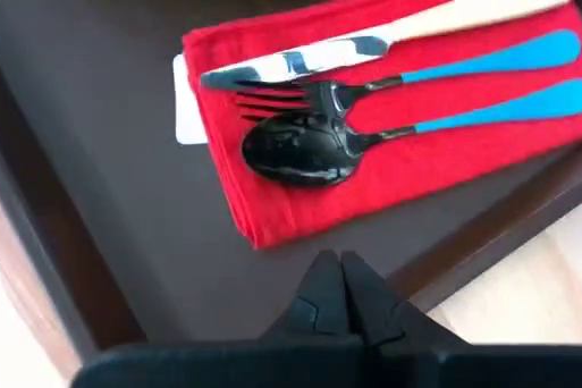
If this photo were turned upside down, which would then appear higher in it: the knife at (x=321, y=53) or the spoon at (x=310, y=145)?
Answer:
the spoon
For someone facing the lens head-on, which arm, left or right, would have to reach across their body to touch the fork at (x=423, y=74)?
Answer:
right
From the camera, which is not to the left of the other, the fork at (x=423, y=74) or the spoon at (x=310, y=145)?
Answer:
the fork
